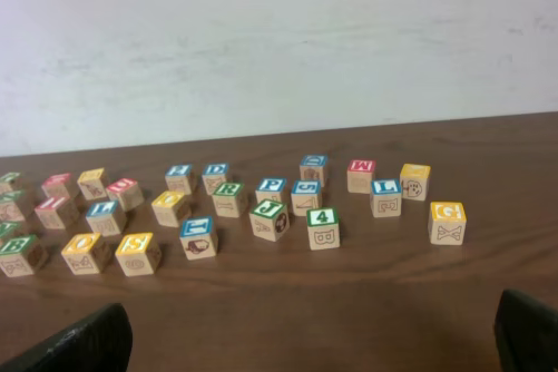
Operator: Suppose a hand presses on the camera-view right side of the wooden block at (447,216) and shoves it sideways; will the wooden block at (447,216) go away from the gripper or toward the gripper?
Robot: Toward the gripper.
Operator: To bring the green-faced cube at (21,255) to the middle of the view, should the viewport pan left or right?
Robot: Left.
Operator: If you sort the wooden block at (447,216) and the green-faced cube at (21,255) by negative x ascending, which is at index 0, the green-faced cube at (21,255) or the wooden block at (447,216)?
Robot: The wooden block.
